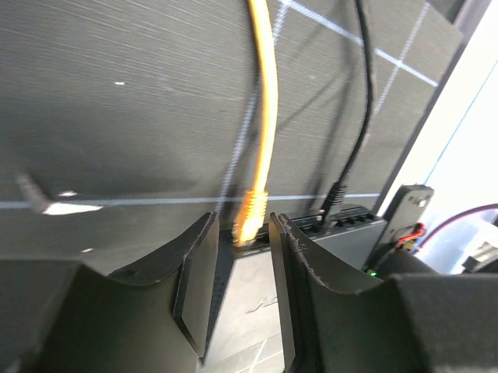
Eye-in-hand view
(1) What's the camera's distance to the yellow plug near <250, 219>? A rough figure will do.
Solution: 17 cm.
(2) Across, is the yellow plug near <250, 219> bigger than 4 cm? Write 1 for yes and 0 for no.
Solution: 0
